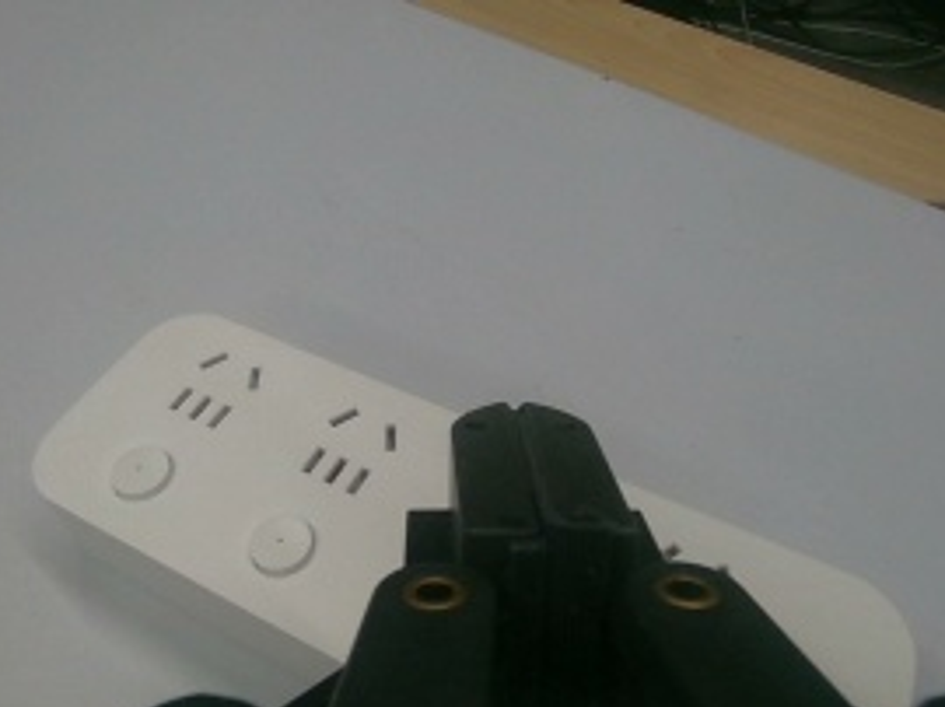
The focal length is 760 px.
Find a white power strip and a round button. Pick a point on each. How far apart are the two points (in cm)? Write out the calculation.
White power strip: at (239, 463), depth ≈ 18.5 cm
Round button: at (281, 544), depth ≈ 17.0 cm
Gap in the image plane ≈ 2.2 cm
Depth gap = 18.5 - 17.0 = 1.5 cm
Straight-line distance = sqrt(gap in the image plane^2 + depth gap^2) = sqrt(2.2^2 + 1.5^2) = 2.7 cm
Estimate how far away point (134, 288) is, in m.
0.269
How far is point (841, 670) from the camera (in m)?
0.150
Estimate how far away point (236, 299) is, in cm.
26.3
